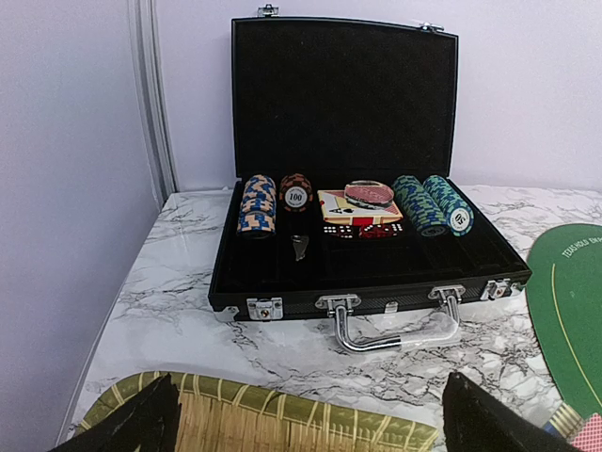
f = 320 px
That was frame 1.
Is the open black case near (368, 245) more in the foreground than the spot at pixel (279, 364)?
no
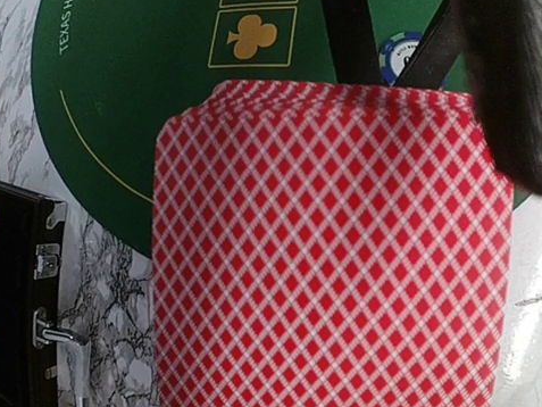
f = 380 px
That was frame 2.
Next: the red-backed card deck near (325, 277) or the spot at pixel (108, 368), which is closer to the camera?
red-backed card deck near (325, 277)
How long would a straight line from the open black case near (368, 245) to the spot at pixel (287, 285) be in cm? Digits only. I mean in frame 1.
9.5
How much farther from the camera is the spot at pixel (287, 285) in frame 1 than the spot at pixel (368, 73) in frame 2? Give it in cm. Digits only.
17.8
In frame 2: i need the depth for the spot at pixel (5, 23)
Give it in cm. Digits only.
32.6
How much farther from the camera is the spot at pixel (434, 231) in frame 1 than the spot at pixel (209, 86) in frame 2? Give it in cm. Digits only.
7.6
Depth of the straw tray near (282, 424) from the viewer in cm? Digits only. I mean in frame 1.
15.9
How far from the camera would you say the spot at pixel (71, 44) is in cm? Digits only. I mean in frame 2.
28.3
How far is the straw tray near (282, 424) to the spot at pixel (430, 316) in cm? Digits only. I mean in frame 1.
16.1
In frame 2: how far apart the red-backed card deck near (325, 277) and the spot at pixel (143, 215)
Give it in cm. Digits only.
21.4
